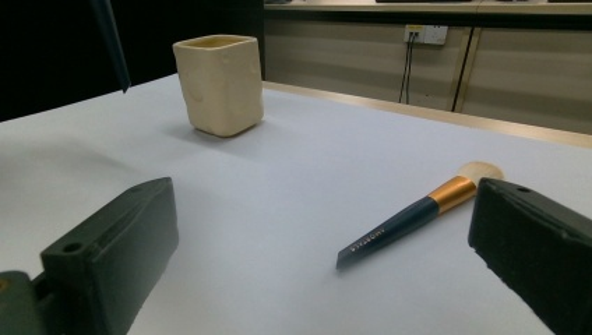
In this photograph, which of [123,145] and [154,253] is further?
[123,145]

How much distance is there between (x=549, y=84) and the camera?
1165 mm

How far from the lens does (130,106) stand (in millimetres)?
501

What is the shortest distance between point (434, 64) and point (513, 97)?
0.340m

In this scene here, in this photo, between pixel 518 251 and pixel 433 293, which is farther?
pixel 433 293

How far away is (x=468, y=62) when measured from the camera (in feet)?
4.191

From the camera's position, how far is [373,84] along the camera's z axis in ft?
4.963

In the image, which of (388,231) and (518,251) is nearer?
(518,251)

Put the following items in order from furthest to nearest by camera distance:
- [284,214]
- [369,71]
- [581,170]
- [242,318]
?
[369,71] > [581,170] > [284,214] > [242,318]

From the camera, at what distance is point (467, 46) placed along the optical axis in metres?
1.253

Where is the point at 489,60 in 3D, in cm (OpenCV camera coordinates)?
(79.9, -43.8, 123.9)

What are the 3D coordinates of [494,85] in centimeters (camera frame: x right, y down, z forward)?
(84.0, -34.2, 126.7)

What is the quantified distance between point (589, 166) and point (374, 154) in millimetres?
205

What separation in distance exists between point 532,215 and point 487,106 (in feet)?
4.930

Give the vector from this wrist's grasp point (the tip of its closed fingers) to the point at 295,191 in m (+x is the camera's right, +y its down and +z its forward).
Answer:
(-0.009, 0.016, 0.166)

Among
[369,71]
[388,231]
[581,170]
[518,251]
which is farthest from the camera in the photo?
[369,71]

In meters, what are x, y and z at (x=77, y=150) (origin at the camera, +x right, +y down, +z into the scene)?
(-0.267, -0.021, 0.370)

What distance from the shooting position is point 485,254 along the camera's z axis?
0.272ft

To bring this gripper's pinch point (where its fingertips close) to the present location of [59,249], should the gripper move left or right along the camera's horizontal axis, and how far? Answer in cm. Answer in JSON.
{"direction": "left", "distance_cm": 5.1}

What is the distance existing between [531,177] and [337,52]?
4.529ft

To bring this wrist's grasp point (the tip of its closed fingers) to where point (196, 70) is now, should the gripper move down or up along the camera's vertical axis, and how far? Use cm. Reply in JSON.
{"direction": "up", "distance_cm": 11.5}

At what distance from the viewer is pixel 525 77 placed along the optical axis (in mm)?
1197

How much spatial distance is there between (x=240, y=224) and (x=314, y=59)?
150.5cm

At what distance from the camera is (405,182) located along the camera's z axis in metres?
0.285

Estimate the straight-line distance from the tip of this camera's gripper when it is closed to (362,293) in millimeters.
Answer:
108

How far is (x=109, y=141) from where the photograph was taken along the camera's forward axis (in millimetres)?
387

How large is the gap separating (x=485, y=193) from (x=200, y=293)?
17.2cm
